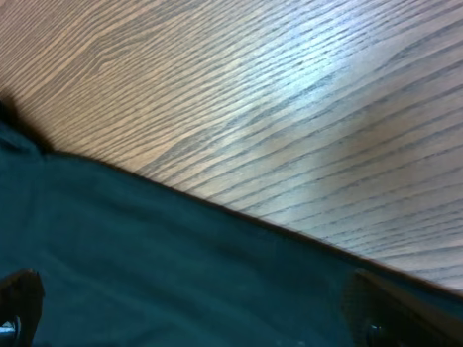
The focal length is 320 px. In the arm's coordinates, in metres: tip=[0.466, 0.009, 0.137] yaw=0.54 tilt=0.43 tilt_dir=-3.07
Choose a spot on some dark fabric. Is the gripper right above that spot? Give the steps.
Dark fabric: pixel (169, 273)
Where the gripper would land: (271, 173)
Error right in the picture: about -0.082 m
Error up in the picture: about -0.098 m
Picture right, in the arm's axes = (cos(yaw), sin(yaw)) = (cos(0.54), sin(0.54)) = (0.858, 0.514)
Picture up, in the arm's axes = (-sin(yaw), cos(yaw)) = (-0.514, 0.858)
Move = error right * picture right + error up * picture up = -0.082 * (0.858, 0.514) + (-0.098) * (-0.514, 0.858) = (-0.020, -0.126) m
Goal = tip + move = (0.466, 0.009) + (-0.020, -0.126) = (0.446, -0.117) m
Length of the move = sqrt((-0.020)^2 + (-0.126)^2) = 0.128 m
Lined up (within 0.02 m)? 0.128 >= 0.02, so no
